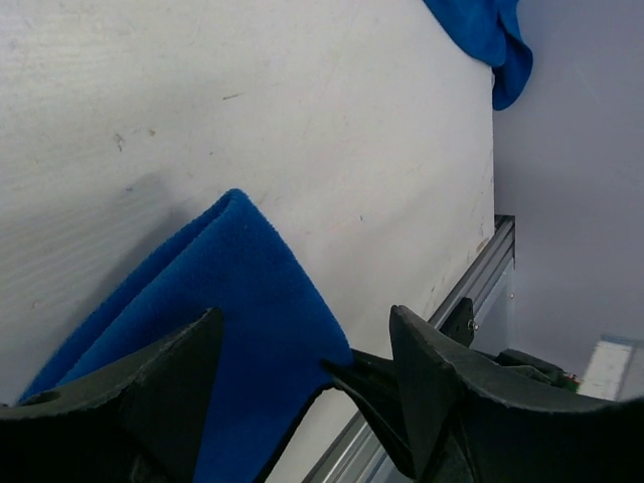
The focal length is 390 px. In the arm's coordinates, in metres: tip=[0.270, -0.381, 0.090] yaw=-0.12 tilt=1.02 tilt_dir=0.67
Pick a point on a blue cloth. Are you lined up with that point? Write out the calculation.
Blue cloth: at (226, 262)
Where the gripper would land, going straight down: (240, 288)
Error right in the image ≈ -0.009 m
Error up in the image ≈ 0.013 m
Image right, in the arm's axes = (cos(yaw), sin(yaw)) = (cos(-0.12), sin(-0.12)) = (0.993, -0.120)
Image up, in the arm's axes = (-sin(yaw), cos(yaw)) = (0.120, 0.993)
Move = error right · image right + error up · image up = -0.009 · (0.993, -0.120) + 0.013 · (0.120, 0.993) = (-0.007, 0.014) m
Target = tip + move = (0.270, -0.381) + (-0.007, 0.014) = (0.263, -0.367) m
Distance to move = √((-0.007)² + 0.014²) = 0.016 m
Lined up (within 0.02 m)? 0.016 < 0.02, so yes
